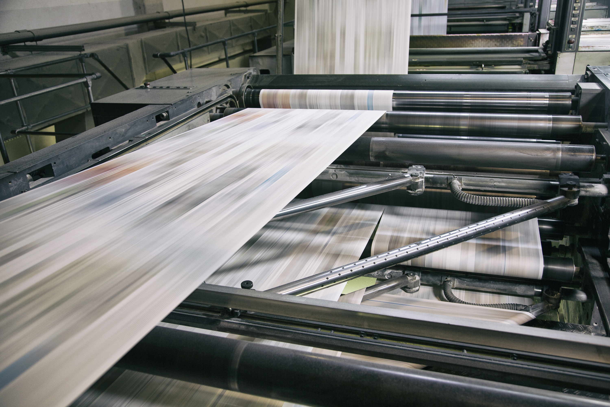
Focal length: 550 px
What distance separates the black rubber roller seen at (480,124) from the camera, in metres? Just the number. 2.597
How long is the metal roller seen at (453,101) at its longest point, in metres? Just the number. 1.695
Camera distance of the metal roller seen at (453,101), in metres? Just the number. 2.869
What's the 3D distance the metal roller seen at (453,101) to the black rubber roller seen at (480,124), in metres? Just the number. 0.321
